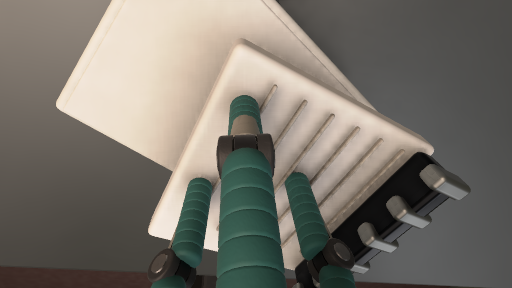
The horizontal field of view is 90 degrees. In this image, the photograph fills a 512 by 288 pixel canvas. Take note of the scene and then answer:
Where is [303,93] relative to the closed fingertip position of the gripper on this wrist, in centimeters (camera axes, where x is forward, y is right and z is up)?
(-1.0, 2.7, 3.9)

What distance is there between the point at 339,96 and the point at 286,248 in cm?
12.1

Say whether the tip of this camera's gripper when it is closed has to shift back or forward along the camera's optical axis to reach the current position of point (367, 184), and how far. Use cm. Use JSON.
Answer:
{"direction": "forward", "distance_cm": 2.4}

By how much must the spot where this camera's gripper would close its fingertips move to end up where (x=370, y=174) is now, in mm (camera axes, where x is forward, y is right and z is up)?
(23, 73, -3)

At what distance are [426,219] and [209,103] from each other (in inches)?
5.11

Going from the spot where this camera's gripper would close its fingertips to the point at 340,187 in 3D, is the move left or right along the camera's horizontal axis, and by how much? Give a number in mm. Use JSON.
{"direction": "right", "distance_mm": 55}

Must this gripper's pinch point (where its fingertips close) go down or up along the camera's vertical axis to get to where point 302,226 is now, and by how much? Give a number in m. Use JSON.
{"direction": "down", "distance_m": 0.022}

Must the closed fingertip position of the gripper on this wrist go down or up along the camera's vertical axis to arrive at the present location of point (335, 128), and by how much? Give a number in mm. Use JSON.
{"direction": "up", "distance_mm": 23}

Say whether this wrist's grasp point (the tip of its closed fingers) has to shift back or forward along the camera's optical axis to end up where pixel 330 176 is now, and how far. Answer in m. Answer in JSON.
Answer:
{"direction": "forward", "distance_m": 0.022}

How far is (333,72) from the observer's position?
16.6 centimetres

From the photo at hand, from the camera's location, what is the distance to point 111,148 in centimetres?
25.4

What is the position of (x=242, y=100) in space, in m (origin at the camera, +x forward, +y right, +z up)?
(0.113, -0.006, 0.019)

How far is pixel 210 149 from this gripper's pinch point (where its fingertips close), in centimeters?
2.4

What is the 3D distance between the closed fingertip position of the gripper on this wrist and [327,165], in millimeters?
46

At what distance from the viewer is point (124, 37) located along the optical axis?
0.142m

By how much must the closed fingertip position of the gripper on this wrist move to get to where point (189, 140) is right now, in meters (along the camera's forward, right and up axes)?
(0.007, -0.032, 0.017)

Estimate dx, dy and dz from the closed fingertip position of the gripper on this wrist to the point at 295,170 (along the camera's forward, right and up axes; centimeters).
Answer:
(1.7, 2.7, 0.0)

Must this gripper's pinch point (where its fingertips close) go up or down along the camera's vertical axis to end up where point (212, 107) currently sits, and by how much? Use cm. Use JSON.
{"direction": "up", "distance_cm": 3.3}

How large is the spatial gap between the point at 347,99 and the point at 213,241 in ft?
0.422

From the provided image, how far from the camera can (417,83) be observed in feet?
0.795
